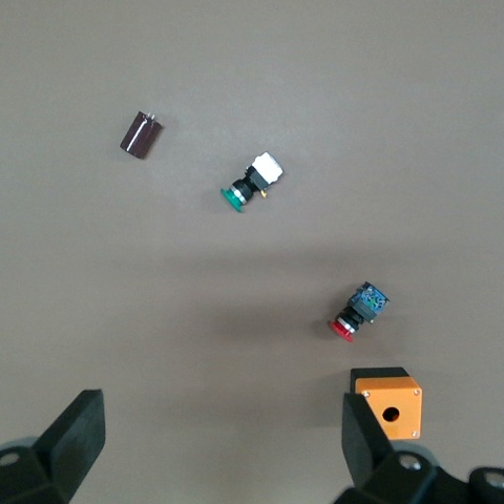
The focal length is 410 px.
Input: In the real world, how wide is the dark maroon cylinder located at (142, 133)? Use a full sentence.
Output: To grasp the dark maroon cylinder located at (142, 133), the gripper must open about 0.031 meters.
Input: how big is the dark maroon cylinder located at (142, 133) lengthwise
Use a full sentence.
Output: Based on the photo, the length of the dark maroon cylinder located at (142, 133) is estimated at 0.054 meters.
